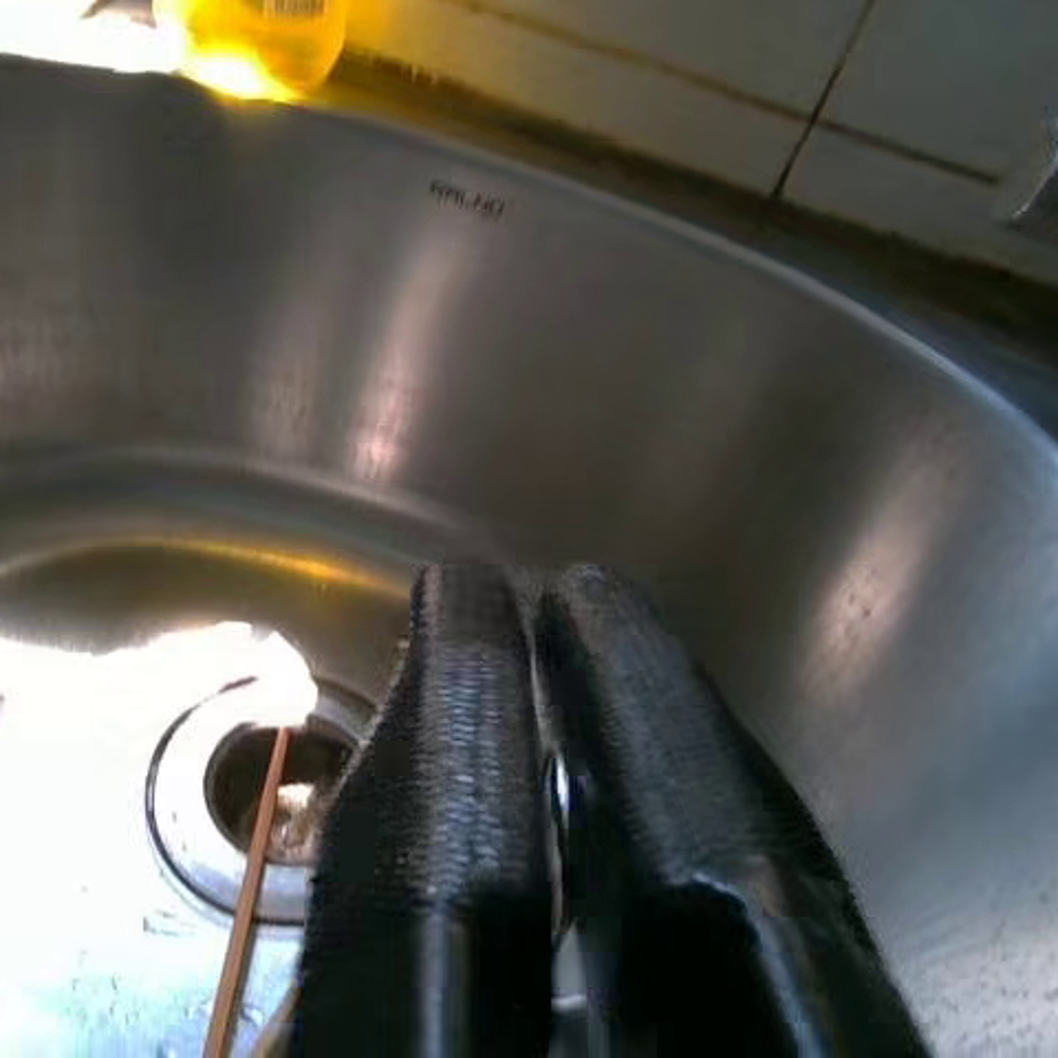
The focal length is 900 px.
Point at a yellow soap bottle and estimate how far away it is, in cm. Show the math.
Location: (241, 42)
Endpoints: (188, 47), (342, 47)
Apparent size = 342 - 188 = 154 px
True size ~ 5.5 cm
Depth = focal length * true size / apparent size = 900 * 5.5 / 154 = 32.1 cm
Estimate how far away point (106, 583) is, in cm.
39.0
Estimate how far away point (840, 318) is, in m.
0.31
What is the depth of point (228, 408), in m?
0.40
